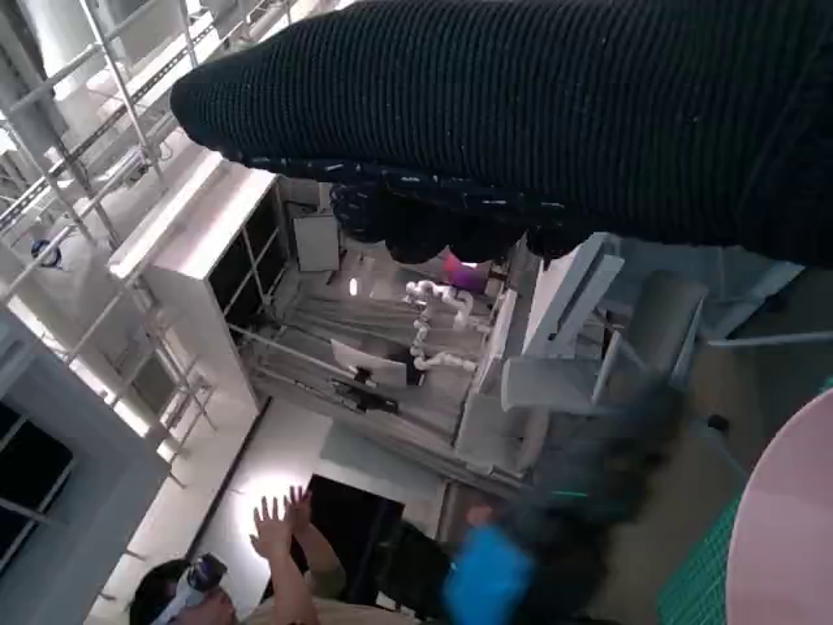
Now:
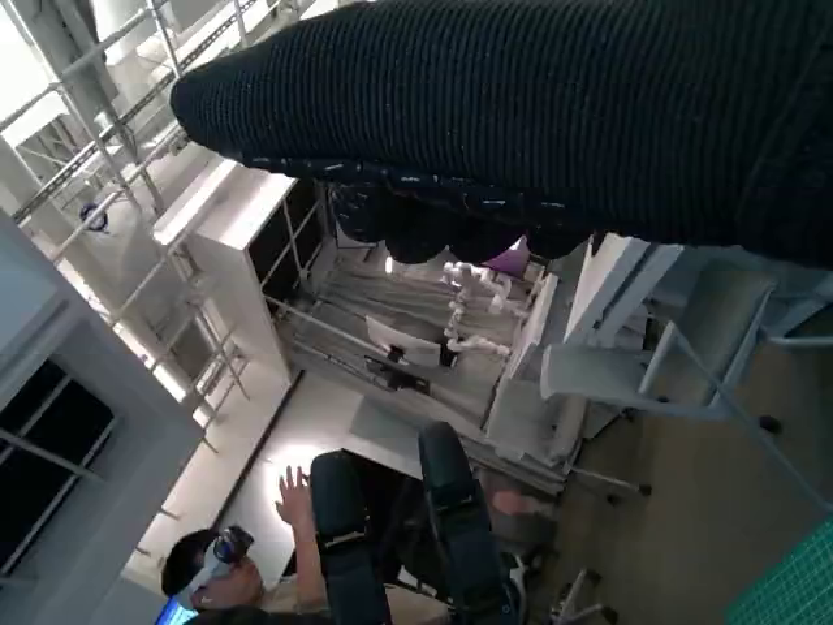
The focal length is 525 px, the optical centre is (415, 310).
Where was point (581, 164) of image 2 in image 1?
on the gripper
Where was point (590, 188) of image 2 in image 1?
on the gripper
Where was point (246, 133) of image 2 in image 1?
on the gripper
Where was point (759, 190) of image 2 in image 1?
on the gripper
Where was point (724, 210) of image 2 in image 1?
on the gripper
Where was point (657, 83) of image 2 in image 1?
on the gripper
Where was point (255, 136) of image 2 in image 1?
on the gripper
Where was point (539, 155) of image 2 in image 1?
on the gripper
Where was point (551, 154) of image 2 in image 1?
on the gripper
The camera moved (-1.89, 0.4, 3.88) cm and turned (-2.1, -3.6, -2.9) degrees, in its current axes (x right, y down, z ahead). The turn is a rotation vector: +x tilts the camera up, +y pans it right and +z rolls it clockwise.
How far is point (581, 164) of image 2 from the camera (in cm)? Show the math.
Same point in image 1: it moves with the camera, so can't triangulate
Depth by eye ≈ 6.9 cm
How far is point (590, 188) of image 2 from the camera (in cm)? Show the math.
Same point in image 1: it moves with the camera, so can't triangulate
Depth by eye ≈ 7.0 cm
